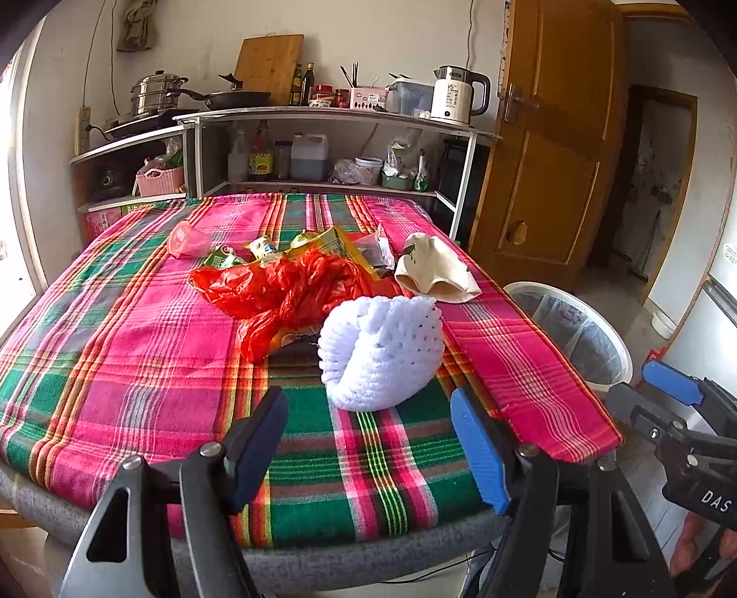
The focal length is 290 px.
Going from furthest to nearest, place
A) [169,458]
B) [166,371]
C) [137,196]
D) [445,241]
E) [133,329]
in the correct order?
[137,196] → [445,241] → [133,329] → [166,371] → [169,458]

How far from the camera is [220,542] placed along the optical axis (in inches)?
1.49

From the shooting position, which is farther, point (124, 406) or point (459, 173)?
point (459, 173)

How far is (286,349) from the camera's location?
19.8cm

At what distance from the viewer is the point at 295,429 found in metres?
0.14

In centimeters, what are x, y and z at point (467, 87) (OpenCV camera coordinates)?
(34.2, -74.8, 78.4)

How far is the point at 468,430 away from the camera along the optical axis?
9.2cm

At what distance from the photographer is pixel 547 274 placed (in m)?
1.35

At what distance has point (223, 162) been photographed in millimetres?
1087

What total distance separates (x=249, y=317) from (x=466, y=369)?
15.3 centimetres

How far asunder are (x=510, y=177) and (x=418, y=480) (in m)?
1.25

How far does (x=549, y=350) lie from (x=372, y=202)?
42.1cm

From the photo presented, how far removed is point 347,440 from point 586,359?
46.7 centimetres

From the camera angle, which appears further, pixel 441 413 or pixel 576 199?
pixel 576 199

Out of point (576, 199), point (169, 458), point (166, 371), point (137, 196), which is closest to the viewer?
point (169, 458)

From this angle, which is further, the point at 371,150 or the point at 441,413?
the point at 371,150

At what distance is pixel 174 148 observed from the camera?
83.1 centimetres

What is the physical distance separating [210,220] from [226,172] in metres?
0.95

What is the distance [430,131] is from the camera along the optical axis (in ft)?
4.10

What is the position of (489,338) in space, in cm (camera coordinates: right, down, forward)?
(10.3, 3.3, 23.4)

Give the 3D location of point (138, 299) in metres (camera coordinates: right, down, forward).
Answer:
(-0.227, -0.003, 0.223)

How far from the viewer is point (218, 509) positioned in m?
0.05

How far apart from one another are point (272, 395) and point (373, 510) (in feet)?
0.23
